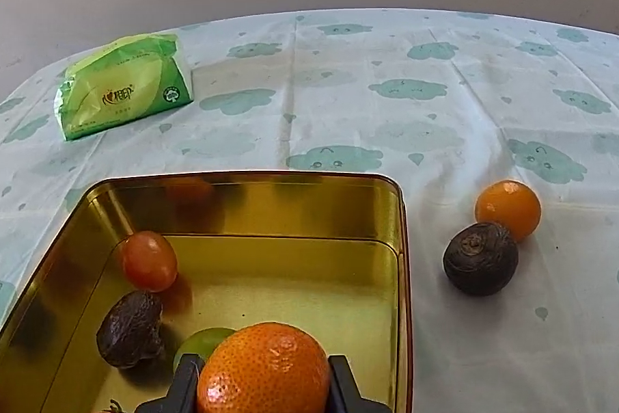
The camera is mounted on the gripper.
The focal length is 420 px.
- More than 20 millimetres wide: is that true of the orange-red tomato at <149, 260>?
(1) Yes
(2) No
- (1)
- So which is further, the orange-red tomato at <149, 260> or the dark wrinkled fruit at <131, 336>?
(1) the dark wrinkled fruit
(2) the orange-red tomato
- (2)
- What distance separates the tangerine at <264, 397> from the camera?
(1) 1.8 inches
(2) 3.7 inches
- (2)
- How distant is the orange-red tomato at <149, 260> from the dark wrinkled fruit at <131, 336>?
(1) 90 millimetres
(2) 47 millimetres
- (2)
